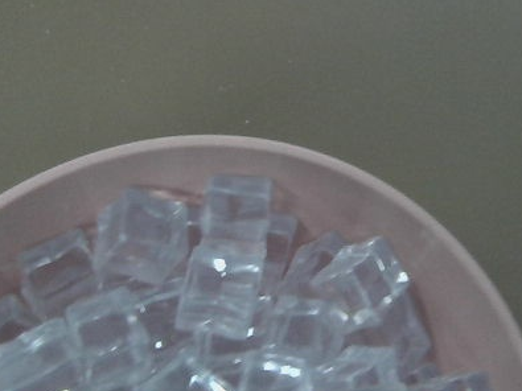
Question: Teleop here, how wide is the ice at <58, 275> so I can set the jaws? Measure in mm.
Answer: 25 millimeters

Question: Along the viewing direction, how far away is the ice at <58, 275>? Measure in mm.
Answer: 214 millimeters

